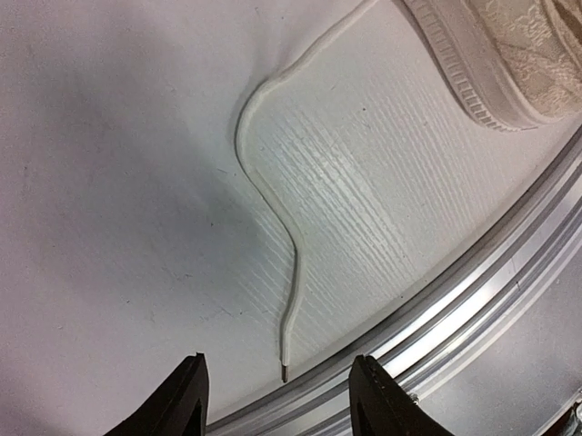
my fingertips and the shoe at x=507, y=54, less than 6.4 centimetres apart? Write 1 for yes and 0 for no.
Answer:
0
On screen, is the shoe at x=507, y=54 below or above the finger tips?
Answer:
above
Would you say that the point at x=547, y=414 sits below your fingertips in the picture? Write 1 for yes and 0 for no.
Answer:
1
